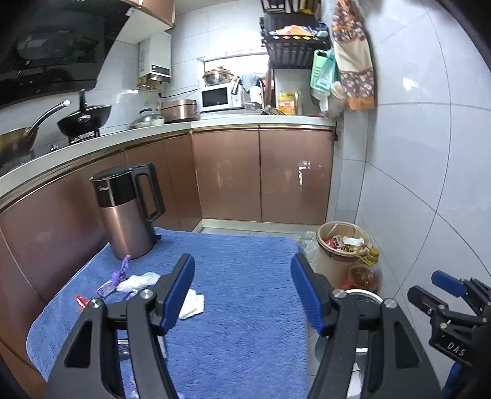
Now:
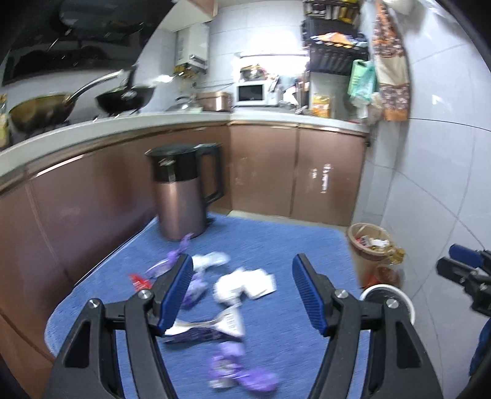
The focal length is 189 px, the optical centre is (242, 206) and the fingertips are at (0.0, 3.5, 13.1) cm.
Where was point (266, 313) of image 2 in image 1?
[194, 334]
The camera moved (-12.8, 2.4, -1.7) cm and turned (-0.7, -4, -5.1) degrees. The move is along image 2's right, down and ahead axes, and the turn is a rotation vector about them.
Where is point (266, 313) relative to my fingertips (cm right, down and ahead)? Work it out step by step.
Match in image 1: (194, 334)
Lens distortion: too large to triangulate
Depth by eye ~ 28.9 cm
Right of the camera ~ 4.2 cm
Down from the camera ~ 18.6 cm
Offset = (right, down, depth) - fingertips = (4.2, 18.6, 28.9) - (0.0, 3.5, 13.1) = (4.2, 15.1, 15.8) cm
Is that point where the fingertips would close? no
